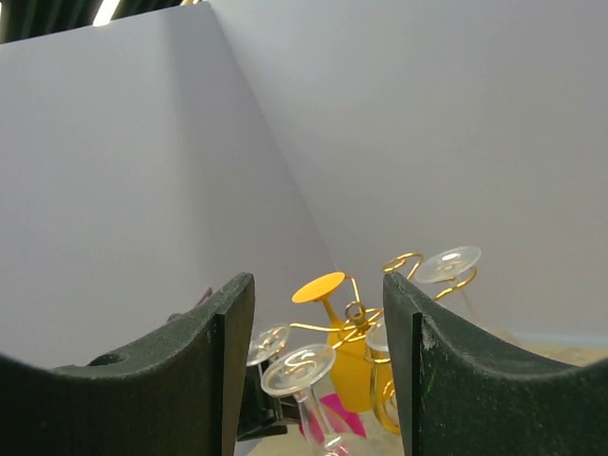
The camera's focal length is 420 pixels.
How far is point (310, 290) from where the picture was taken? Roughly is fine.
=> I'd say 0.54 m.
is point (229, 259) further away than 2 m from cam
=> no
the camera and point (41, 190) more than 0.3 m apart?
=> yes
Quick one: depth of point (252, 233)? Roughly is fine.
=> Roughly 0.98 m.
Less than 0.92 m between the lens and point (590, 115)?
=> yes
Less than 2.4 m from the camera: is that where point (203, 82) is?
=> yes
